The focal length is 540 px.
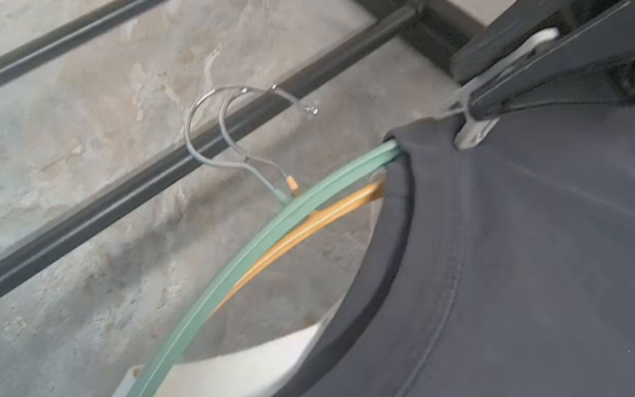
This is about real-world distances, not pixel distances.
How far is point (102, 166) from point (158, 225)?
0.214ft

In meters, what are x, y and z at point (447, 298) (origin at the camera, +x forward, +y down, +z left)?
(0.222, 0.037, -0.050)

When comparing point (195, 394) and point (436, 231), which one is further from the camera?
point (436, 231)

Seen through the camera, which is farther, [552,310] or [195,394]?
[552,310]

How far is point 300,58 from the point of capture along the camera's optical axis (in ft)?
1.48

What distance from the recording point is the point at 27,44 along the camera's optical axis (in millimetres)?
399

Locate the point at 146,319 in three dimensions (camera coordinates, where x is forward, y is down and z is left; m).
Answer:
(0.337, 0.070, 0.108)

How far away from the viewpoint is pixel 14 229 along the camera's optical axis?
35.7cm

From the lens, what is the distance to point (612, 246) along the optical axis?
9.35 inches

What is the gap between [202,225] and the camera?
370 millimetres

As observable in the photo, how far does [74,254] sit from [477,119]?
0.26m

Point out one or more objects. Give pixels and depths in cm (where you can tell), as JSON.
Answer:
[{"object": "mint-green plastic hanger", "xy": [211, 296]}, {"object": "white plastic clothespin", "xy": [478, 132], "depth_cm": 26.2}]

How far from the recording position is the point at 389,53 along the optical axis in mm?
461

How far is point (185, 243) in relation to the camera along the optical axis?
36.3 cm

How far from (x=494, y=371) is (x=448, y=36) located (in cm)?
29.9

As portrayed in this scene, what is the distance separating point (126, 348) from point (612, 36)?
29.6 centimetres

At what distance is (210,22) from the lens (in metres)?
0.46
